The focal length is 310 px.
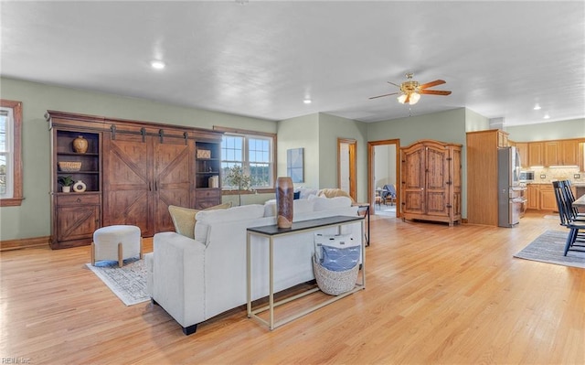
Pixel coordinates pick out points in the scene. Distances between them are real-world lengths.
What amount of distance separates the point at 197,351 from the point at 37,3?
3.21 m

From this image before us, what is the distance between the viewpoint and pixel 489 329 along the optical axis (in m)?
2.28

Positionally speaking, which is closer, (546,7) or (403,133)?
(546,7)

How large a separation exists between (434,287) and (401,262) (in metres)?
0.92

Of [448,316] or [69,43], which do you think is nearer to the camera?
[448,316]

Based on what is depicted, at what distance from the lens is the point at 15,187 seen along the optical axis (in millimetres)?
4832

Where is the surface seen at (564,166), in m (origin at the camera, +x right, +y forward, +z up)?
(7.75, 8.80, 0.47)

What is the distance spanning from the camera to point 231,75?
15.4ft

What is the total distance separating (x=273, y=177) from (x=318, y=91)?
3.35m

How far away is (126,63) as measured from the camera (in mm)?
4160

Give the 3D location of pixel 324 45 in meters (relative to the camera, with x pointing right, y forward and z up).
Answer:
(0.37, 3.64, 1.62)

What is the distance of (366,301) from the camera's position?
281cm

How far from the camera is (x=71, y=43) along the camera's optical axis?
3.53m

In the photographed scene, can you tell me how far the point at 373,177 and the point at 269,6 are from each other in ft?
22.4

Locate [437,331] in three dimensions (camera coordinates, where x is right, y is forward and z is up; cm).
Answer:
(106, 226, -109)

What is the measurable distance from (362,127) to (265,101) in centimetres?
359

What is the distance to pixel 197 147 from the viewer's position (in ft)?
22.3

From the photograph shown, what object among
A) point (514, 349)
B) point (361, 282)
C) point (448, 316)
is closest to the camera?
point (514, 349)

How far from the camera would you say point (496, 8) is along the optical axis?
284 centimetres

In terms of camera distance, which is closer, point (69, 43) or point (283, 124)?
point (69, 43)

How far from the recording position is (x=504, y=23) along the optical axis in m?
3.12

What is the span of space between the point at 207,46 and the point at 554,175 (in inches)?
410

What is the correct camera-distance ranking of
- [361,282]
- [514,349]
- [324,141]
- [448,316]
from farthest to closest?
[324,141] > [361,282] > [448,316] > [514,349]
